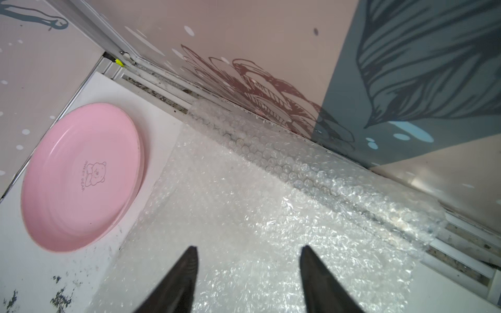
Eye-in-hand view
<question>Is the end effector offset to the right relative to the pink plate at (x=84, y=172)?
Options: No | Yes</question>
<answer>Yes</answer>
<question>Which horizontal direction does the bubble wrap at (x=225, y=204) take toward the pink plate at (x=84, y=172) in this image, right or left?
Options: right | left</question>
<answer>left</answer>
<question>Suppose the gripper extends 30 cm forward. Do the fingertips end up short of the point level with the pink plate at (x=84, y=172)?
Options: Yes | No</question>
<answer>No</answer>
